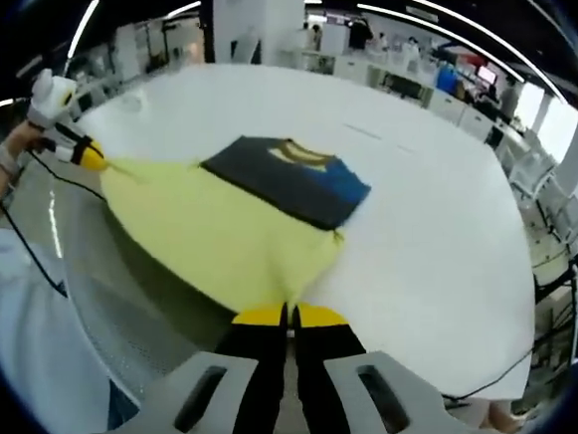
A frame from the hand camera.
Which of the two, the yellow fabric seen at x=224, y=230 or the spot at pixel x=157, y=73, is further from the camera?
spot at pixel x=157, y=73

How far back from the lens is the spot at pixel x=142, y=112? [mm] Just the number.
687

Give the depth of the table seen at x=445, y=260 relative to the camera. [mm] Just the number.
304

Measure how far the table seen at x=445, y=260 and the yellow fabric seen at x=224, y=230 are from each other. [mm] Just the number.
380

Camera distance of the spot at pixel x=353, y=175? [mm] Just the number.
428

